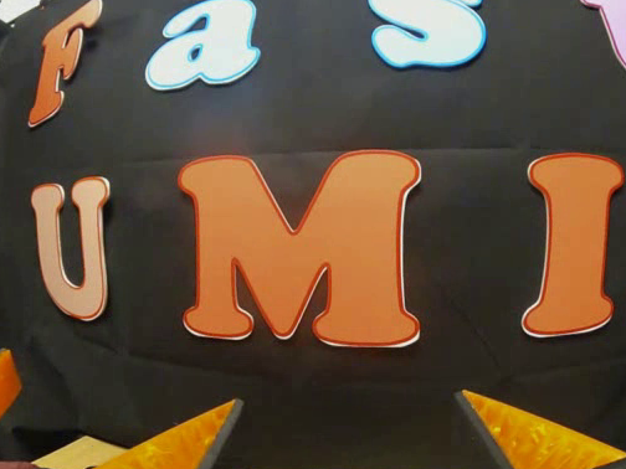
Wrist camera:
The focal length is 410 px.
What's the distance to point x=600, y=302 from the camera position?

The depth is 43.2 cm.

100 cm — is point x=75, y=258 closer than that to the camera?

yes

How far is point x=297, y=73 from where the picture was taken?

About 54.0 cm.

